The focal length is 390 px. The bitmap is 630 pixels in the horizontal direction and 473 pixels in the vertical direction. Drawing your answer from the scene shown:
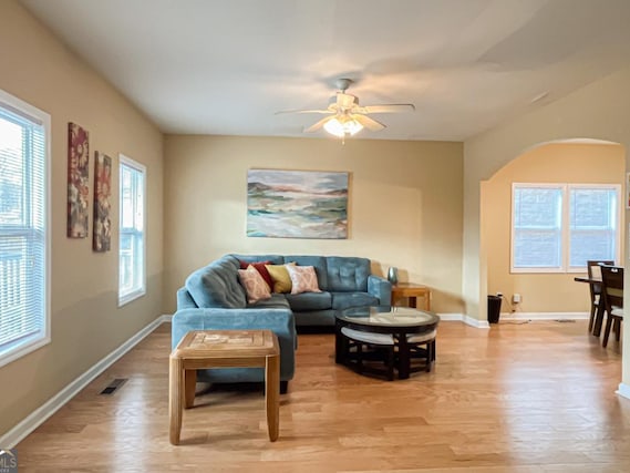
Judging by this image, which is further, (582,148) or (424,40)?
(582,148)

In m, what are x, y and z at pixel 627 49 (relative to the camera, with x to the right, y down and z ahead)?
(2.23, -1.34, 2.89)

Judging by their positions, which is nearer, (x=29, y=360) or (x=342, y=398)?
(x=29, y=360)

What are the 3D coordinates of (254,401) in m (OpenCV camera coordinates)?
(-0.46, 1.23, 2.90)

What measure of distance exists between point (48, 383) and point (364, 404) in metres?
2.21

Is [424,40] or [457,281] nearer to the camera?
[424,40]

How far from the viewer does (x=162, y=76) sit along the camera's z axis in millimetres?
3401

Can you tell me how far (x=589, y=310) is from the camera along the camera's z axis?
237 inches

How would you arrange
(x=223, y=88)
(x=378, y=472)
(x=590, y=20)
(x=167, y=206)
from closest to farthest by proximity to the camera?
(x=378, y=472) < (x=590, y=20) < (x=223, y=88) < (x=167, y=206)

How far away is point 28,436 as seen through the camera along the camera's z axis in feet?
7.60

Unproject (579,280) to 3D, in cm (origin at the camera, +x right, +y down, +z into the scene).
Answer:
(328, 55, 500)

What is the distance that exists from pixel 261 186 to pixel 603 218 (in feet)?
16.8

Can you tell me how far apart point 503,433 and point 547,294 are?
4.08m

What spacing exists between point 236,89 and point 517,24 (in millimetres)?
2326

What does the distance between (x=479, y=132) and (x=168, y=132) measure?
424cm

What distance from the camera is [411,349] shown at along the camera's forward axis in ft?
13.0

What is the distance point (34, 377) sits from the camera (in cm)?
244

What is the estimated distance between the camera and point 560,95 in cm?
384

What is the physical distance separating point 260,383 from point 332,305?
1.94m

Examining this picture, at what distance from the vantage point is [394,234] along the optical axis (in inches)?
230

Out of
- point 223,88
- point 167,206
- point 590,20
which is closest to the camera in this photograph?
point 590,20

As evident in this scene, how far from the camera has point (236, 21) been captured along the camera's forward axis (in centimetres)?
248

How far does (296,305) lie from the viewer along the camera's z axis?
4.87 m
